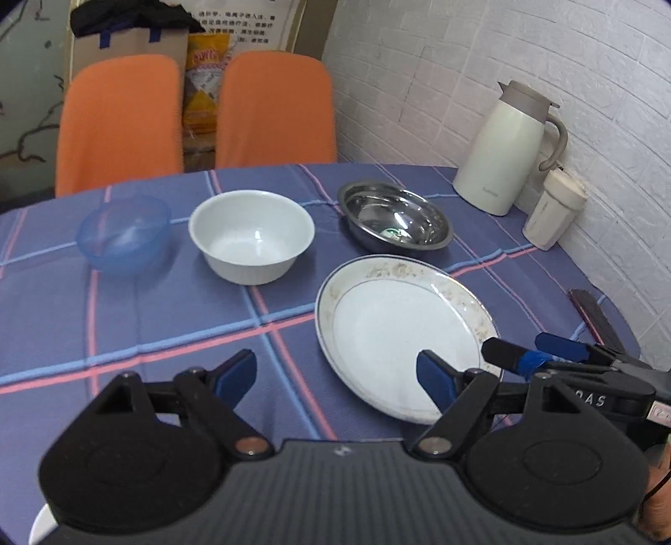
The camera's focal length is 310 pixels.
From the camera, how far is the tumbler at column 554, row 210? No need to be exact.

0.45 m.

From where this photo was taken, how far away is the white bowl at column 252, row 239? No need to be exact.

0.31 m.

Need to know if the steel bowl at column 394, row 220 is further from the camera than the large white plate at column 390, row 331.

Yes.

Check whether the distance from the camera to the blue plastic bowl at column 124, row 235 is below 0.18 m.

No.

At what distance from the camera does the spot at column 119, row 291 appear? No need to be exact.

0.23 m.

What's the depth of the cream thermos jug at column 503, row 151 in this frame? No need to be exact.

0.47 m.

